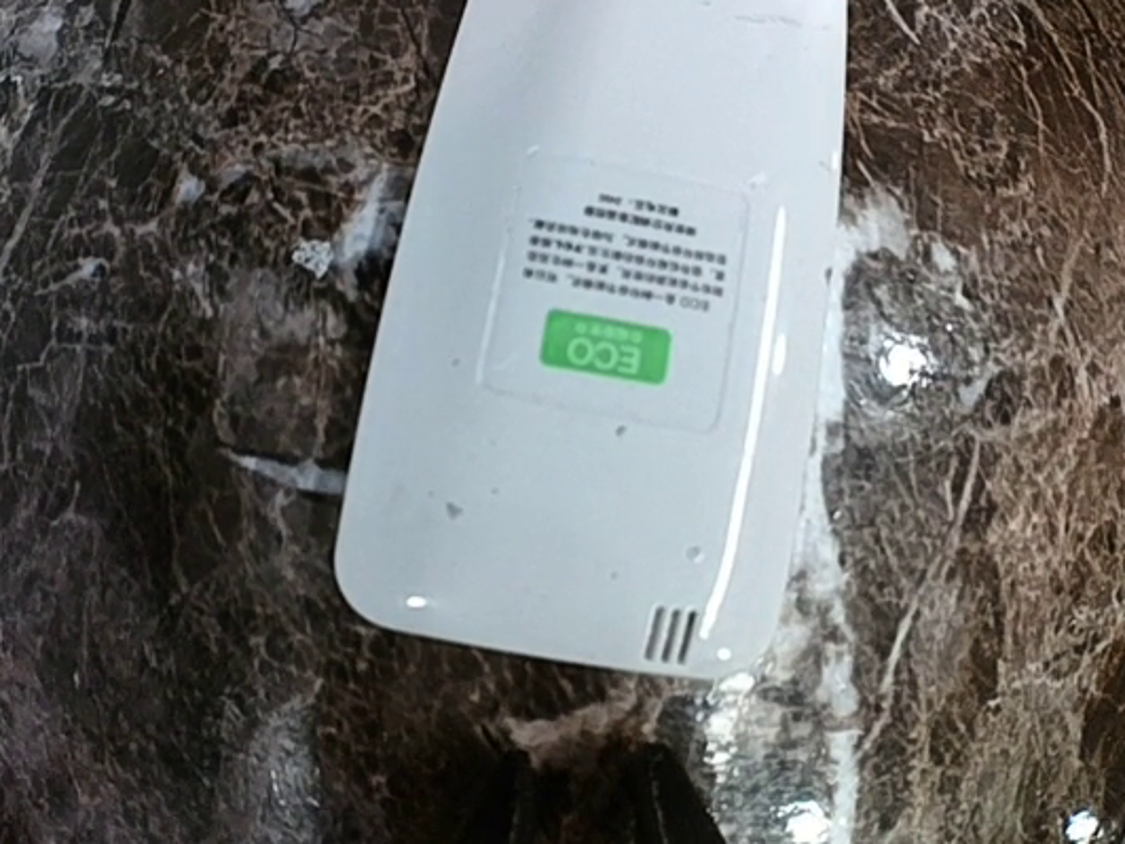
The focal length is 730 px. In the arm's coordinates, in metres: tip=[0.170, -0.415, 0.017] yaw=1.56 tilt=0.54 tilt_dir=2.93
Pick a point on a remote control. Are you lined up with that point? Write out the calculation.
Remote control: at (591, 305)
Going straight down, the gripper lands at: (585, 765)
Offset right in the image ≈ -0.002 m
Offset up in the image ≈ 0.062 m
Image right, in the arm's axes = (cos(yaw), sin(yaw)) = (cos(1.56), sin(1.56)) = (0.011, 1.000)
Image up, in the arm's axes = (-sin(yaw), cos(yaw)) = (-1.000, 0.011)
Move = offset right × image right + offset up × image up = -0.002 × (0.011, 1.000) + 0.062 × (-1.000, 0.011) = (-0.062, -0.001) m
New position = tip + move = (0.170, -0.415) + (-0.062, -0.001) = (0.108, -0.416) m
Distance to move = √((-0.062)² + (-0.001)²) = 0.062 m
Lined up (within 0.02 m)? 0.062 ≥ 0.02, so no
